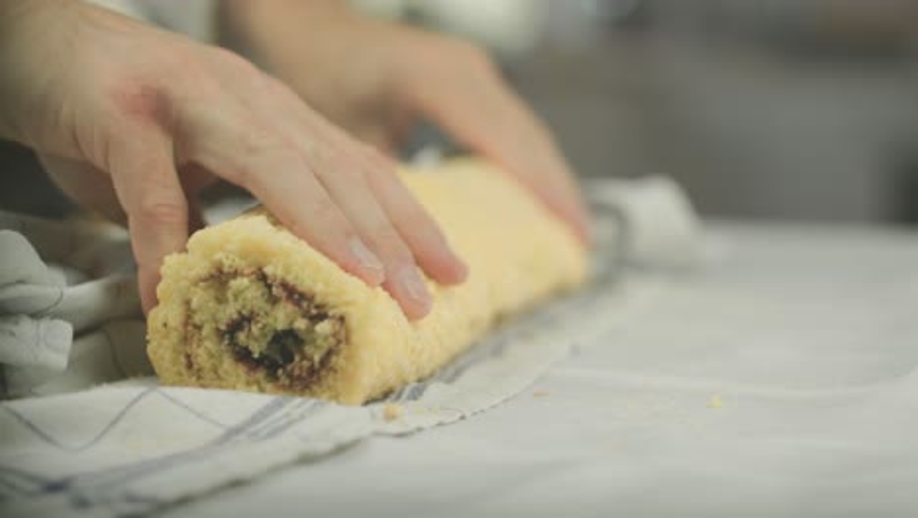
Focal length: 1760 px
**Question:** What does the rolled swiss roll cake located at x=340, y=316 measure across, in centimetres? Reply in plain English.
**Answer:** About 9.8 cm, judging by the image.

